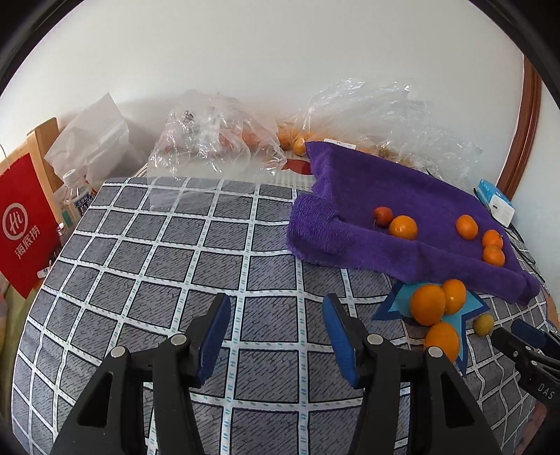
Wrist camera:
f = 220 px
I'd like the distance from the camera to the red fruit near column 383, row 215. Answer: 207 mm.
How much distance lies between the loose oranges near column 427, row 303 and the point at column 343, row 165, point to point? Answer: Around 225 mm.
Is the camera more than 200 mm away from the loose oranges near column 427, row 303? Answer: no
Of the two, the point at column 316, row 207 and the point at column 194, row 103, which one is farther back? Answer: That's the point at column 194, row 103.
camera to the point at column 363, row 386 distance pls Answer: About 59 mm.
